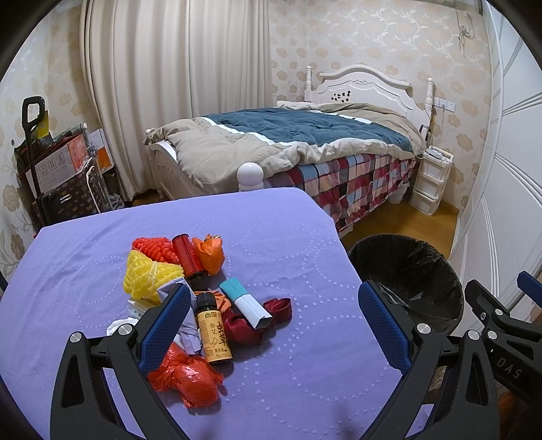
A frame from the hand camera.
The distance between the lens and the spot at pixel (125, 158) is 1.5 metres.
The distance of the spot at pixel (125, 158) from the spot at pixel (157, 242) is about 1.9 metres.
The estimated depth of the spot at pixel (371, 307) from the camera is 0.1 metres.
In camera coordinates, the spot at pixel (157, 242) has a depth of 0.2 metres.
As for the spot at pixel (277, 326) and the spot at pixel (133, 90), the farther away is the spot at pixel (133, 90).
